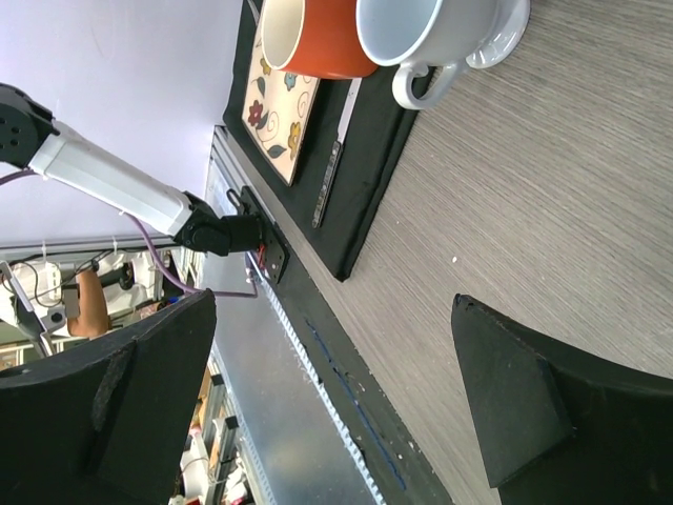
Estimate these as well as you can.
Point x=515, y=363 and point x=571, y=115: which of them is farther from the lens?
I think point x=571, y=115.

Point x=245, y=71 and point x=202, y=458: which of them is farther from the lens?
I think point x=202, y=458.

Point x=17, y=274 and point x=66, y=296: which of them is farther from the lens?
I think point x=66, y=296.

